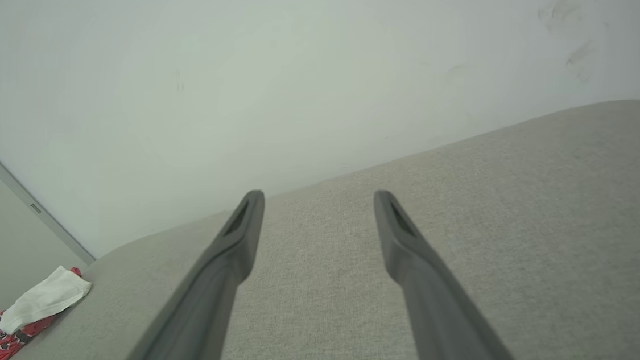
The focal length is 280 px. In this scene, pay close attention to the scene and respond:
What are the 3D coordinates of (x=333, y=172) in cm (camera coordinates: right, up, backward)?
(3.3, 1.8, -66.9)

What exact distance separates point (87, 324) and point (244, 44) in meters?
0.549

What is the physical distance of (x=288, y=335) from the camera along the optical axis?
0.246 m

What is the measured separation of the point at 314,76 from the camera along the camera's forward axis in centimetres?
56.6

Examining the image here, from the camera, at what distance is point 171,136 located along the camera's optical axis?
0.680 metres

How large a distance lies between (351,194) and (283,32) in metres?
0.351

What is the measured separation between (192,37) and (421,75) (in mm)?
465

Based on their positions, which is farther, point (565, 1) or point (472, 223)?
point (565, 1)

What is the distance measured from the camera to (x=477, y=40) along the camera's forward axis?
497mm

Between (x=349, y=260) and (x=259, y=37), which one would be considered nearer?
(x=349, y=260)

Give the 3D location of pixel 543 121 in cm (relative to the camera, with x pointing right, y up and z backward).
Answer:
(32.3, 8.4, -39.7)

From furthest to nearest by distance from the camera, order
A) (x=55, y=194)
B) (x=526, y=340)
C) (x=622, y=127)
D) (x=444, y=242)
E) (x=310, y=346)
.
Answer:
(x=55, y=194), (x=622, y=127), (x=444, y=242), (x=310, y=346), (x=526, y=340)

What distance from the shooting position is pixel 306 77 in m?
0.570

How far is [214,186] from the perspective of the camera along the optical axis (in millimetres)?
736

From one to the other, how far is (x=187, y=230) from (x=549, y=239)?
1.849 ft

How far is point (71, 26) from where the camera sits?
1.906ft

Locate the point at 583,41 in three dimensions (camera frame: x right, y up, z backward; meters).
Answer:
(0.464, 0.245, -0.473)

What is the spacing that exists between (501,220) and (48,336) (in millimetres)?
657

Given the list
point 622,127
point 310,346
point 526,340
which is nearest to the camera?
point 526,340

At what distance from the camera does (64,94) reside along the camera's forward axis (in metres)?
0.665

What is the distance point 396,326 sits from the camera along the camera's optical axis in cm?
21.6

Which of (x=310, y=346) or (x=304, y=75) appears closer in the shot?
(x=310, y=346)

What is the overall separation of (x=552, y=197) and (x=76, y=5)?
0.886 m
